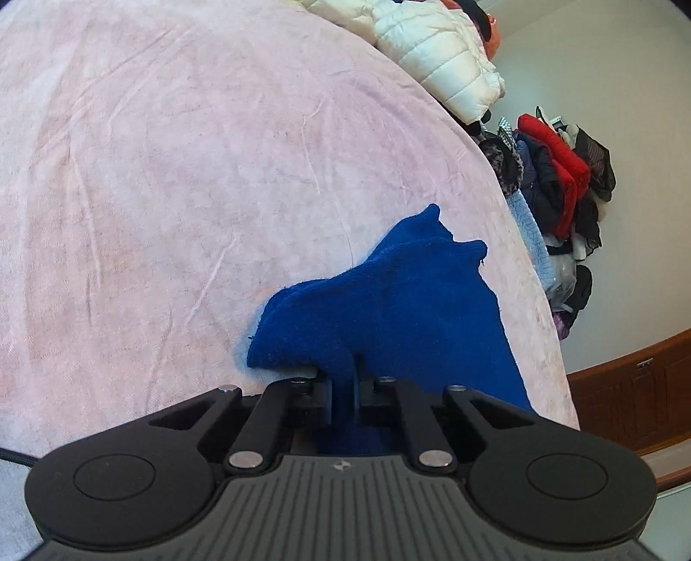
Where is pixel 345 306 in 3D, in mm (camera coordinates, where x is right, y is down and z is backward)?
(2, 9, -152)

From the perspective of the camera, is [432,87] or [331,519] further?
[432,87]

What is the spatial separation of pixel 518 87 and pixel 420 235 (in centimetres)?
260.7

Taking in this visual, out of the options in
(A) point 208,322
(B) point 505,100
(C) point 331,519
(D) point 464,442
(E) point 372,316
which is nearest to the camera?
(C) point 331,519

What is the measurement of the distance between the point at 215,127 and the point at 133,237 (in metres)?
0.083

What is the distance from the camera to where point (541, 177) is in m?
1.302

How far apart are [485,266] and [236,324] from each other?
12.59 inches

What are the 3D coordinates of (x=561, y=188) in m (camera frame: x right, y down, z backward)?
(1.093, -0.488, -1.278)

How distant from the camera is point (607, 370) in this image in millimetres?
1662

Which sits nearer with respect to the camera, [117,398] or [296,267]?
[117,398]

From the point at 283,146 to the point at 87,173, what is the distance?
121 millimetres

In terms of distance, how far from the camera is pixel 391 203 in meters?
0.258

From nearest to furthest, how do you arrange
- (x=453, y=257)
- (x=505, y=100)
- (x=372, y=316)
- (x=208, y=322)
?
1. (x=208, y=322)
2. (x=372, y=316)
3. (x=453, y=257)
4. (x=505, y=100)

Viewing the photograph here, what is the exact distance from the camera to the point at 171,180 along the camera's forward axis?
0.423 ft

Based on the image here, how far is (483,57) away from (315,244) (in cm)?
71.1

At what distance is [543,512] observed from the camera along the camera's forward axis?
38 mm

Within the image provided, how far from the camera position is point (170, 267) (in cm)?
12.0

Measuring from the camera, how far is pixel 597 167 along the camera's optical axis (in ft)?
4.143

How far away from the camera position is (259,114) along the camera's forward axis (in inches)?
7.18

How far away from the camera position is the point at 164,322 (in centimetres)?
11.2

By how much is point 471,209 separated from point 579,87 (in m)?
2.393

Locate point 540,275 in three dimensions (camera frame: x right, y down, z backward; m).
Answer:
(0.555, -0.032, -0.776)

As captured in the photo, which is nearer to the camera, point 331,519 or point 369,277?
point 331,519
